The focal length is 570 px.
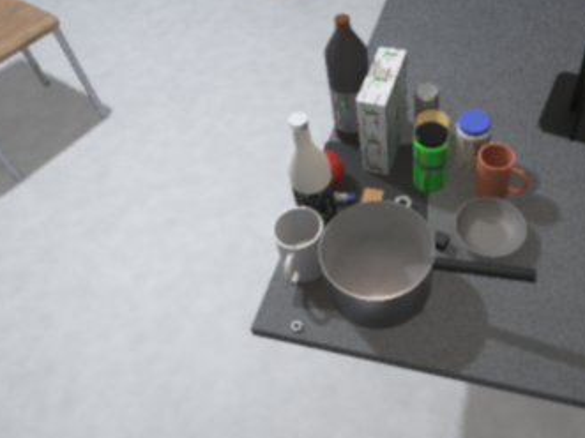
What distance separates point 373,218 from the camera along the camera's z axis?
1079 millimetres

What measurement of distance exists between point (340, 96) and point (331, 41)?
12.2 centimetres

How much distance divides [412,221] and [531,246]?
9.56 inches

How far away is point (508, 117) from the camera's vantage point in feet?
4.13

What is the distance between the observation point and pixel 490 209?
1104 millimetres

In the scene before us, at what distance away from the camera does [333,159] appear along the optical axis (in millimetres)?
1174

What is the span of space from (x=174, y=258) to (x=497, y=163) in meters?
1.16

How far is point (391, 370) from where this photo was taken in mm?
1605

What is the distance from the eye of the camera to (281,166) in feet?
6.90

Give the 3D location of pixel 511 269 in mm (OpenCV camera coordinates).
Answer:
(348, 82, 887)

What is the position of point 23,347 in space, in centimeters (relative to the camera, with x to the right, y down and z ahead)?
(-76.2, 36.0, 185.4)

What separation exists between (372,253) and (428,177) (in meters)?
0.19

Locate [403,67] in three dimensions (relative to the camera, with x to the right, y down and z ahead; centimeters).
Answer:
(22.9, -31.3, 114.7)

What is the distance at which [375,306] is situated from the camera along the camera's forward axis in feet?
3.10

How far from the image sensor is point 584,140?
3.842 ft

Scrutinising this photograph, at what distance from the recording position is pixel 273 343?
67.52 inches

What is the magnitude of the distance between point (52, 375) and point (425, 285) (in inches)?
49.00

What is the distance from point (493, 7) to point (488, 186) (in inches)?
27.49
